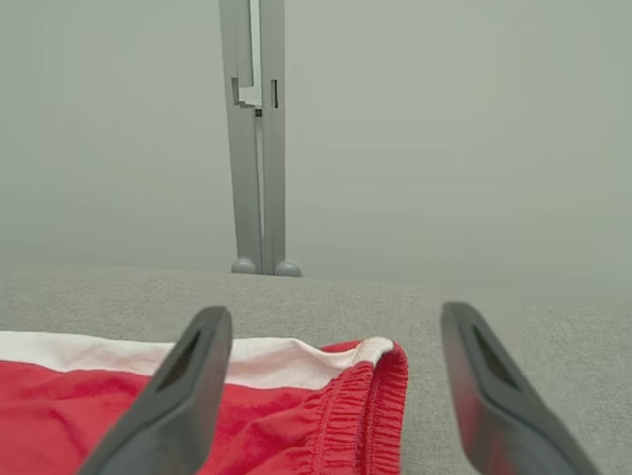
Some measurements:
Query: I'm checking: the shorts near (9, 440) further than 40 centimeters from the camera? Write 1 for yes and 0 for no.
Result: 0
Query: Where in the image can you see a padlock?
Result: Not visible.
